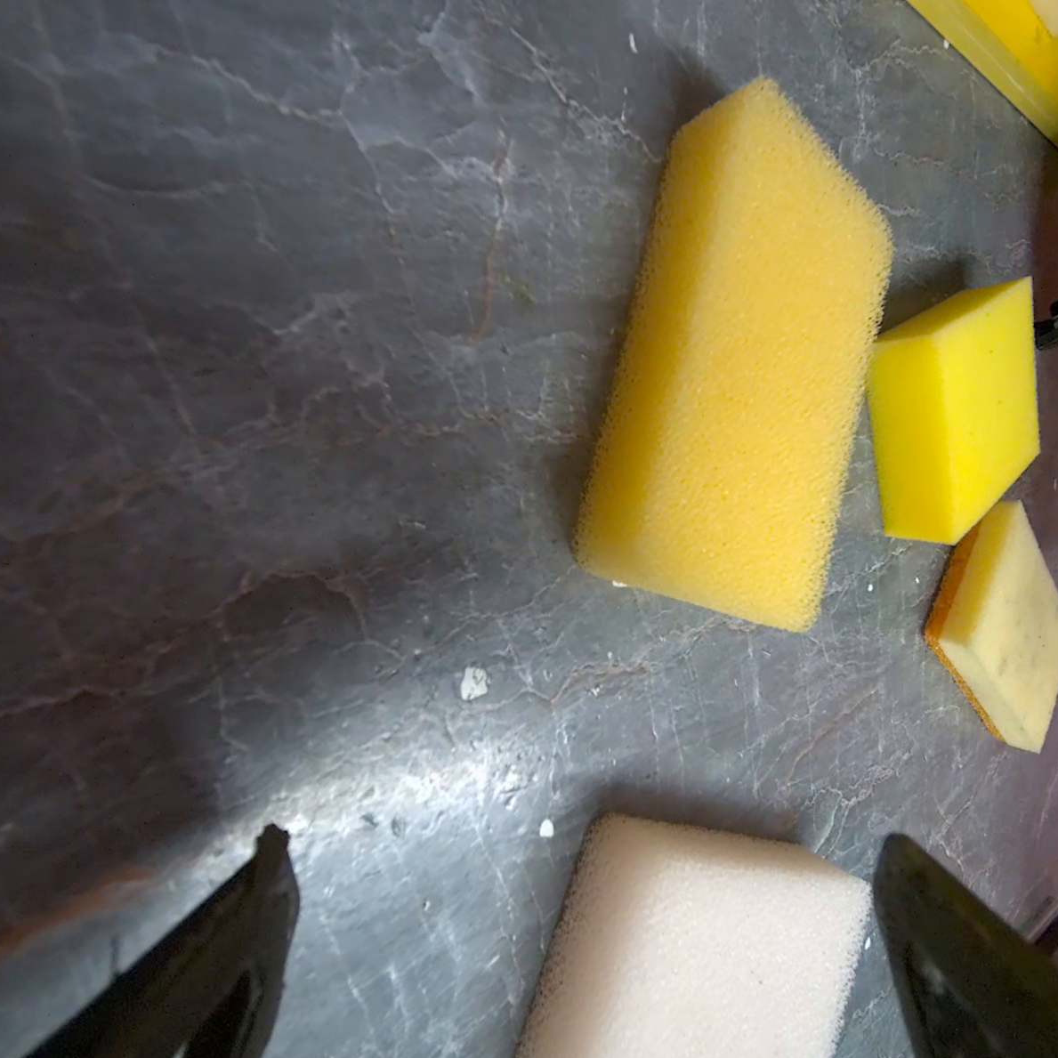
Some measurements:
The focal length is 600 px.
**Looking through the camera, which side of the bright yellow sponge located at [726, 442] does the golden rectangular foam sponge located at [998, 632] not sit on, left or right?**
Left

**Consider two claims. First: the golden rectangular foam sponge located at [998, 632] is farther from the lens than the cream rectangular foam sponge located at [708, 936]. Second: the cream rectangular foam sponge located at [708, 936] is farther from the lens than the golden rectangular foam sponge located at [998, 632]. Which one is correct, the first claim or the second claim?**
The first claim

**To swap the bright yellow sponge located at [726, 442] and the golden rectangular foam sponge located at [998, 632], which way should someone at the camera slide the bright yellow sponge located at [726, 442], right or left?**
Right

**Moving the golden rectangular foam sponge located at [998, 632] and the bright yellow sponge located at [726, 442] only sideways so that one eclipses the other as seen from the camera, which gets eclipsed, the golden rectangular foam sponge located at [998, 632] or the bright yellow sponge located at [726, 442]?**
The golden rectangular foam sponge

